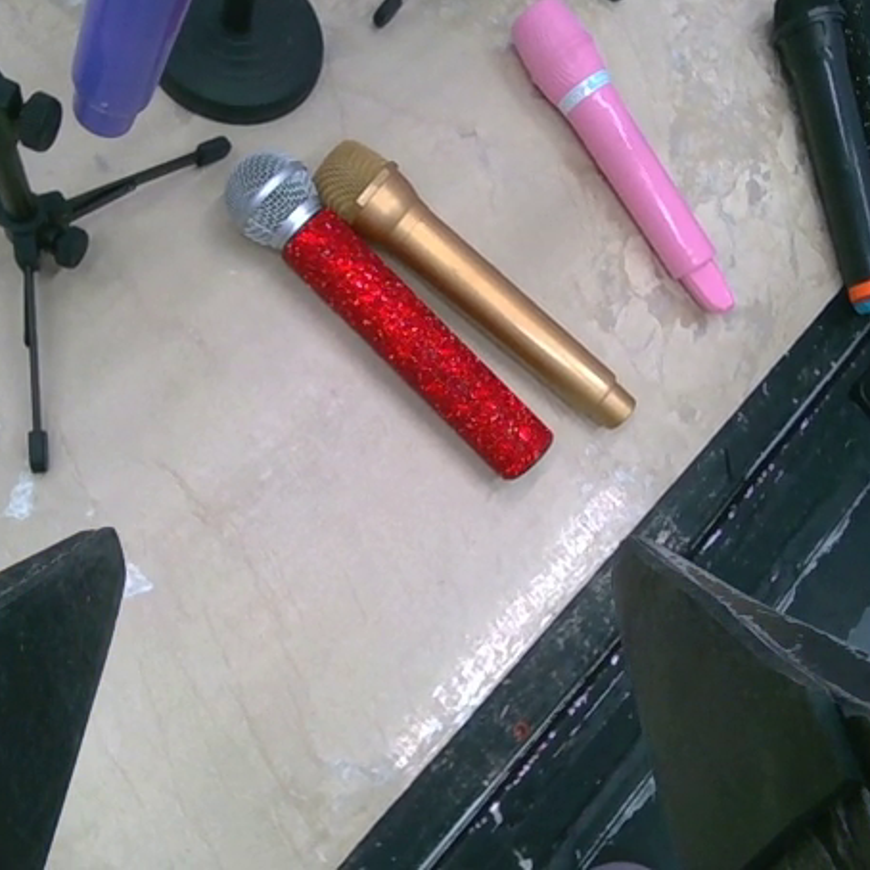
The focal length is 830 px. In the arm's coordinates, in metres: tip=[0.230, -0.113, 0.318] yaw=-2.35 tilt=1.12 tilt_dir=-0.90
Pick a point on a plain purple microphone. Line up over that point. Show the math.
Plain purple microphone: at (117, 27)
Where the gripper would land: (243, 609)
Error right in the picture ≈ -0.068 m
Error up in the picture ≈ 0.189 m
Picture right, in the arm's axes = (cos(yaw), sin(yaw)) = (cos(-2.35), sin(-2.35)) = (-0.703, -0.711)
Picture up, in the arm's axes = (-sin(yaw), cos(yaw)) = (0.711, -0.703)
Move = error right × picture right + error up × picture up = -0.068 × (-0.703, -0.711) + 0.189 × (0.711, -0.703) = (0.182, -0.085) m
New position = tip + move = (0.230, -0.113) + (0.182, -0.085) = (0.412, -0.198) m
Distance to move = √(0.182² + (-0.085)²) = 0.201 m
Lined up before moving (within 0.02 m)? 0.201 ≥ 0.02, so no
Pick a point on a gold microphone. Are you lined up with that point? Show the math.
Gold microphone: at (365, 188)
Where the gripper would land: (243, 609)
Error right in the picture ≈ 0.049 m
Error up in the picture ≈ 0.227 m
Picture right, in the arm's axes = (cos(yaw), sin(yaw)) = (cos(-2.35), sin(-2.35)) = (-0.703, -0.711)
Picture up, in the arm's axes = (-sin(yaw), cos(yaw)) = (0.711, -0.703)
Move = error right × picture right + error up × picture up = 0.049 × (-0.703, -0.711) + 0.227 × (0.711, -0.703) = (0.127, -0.194) m
New position = tip + move = (0.230, -0.113) + (0.127, -0.194) = (0.357, -0.307) m
Distance to move = √(0.127² + (-0.194)²) = 0.232 m
Lined up (within 0.02 m)? 0.232 ≥ 0.02, so no
